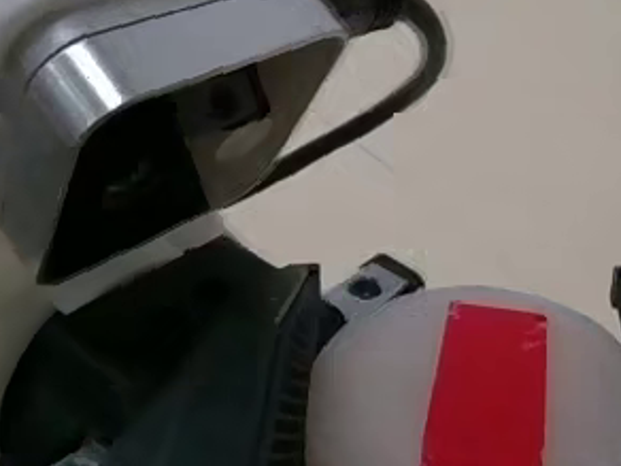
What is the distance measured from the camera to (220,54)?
0.10 metres

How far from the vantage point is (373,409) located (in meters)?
0.08

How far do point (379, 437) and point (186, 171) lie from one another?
53 millimetres

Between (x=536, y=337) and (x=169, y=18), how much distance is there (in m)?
0.05

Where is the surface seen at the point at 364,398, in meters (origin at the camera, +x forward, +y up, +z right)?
(0.085, -0.017, 0.006)

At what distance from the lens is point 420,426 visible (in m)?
0.08

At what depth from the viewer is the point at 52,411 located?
0.14m

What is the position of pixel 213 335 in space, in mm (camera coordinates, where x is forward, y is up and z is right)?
(83, -10, -9)

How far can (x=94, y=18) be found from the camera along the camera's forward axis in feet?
0.30

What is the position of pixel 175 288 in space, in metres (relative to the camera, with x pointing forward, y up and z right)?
(0.147, -0.009, -0.023)

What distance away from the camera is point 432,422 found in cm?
8.1

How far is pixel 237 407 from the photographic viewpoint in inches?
2.86

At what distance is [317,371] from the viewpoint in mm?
92

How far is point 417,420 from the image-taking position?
0.268ft
